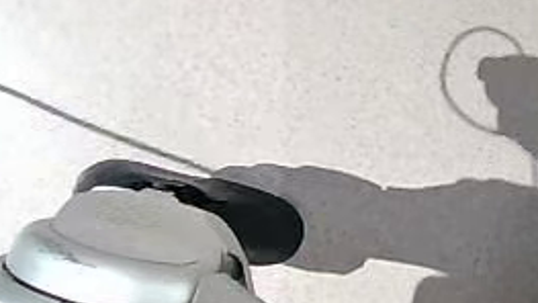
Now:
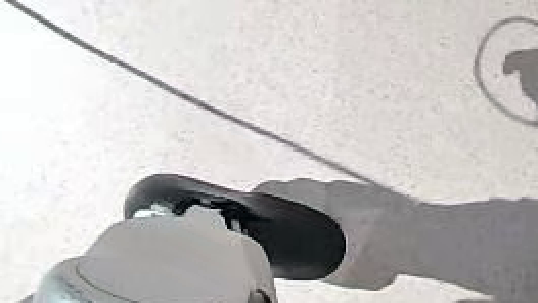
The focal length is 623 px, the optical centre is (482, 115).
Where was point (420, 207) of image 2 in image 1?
[382, 191]
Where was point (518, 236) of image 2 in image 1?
[478, 211]
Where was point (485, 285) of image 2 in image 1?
[450, 262]
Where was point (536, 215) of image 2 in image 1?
[498, 193]
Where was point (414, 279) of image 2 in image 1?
[377, 261]
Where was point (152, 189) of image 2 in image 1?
[103, 174]
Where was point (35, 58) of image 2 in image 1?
out of view
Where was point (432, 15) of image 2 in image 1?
out of view
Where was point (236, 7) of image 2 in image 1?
out of view
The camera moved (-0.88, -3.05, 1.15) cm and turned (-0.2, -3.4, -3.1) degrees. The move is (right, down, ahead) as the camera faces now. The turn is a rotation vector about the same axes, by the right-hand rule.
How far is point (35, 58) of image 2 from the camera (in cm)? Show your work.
In image 1: out of view, so can't triangulate
Estimated depth ≈ 56.6 cm
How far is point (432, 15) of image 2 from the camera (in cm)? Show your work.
In image 1: out of view, so can't triangulate
Estimated depth ≈ 71.7 cm
